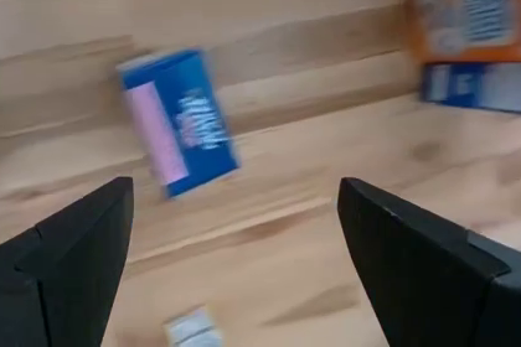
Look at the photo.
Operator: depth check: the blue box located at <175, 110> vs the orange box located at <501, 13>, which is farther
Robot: the orange box
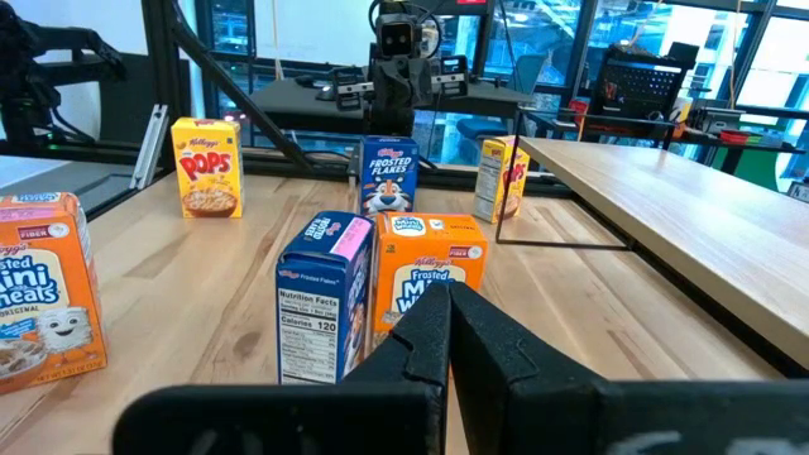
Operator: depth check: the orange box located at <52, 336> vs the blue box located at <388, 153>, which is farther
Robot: the blue box
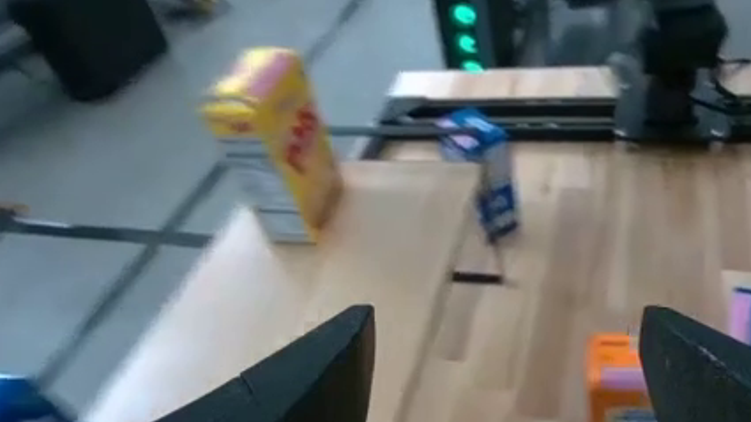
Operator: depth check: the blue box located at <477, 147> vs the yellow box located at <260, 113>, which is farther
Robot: the blue box
